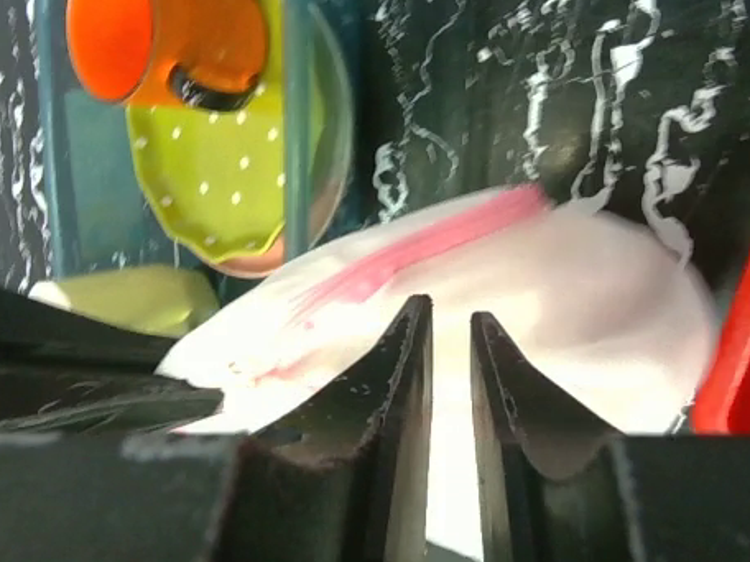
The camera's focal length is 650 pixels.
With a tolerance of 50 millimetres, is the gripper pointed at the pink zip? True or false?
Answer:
true
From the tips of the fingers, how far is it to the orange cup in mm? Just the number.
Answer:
346
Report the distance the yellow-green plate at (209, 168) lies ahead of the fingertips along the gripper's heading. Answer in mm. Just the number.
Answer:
252
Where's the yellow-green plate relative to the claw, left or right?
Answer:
left
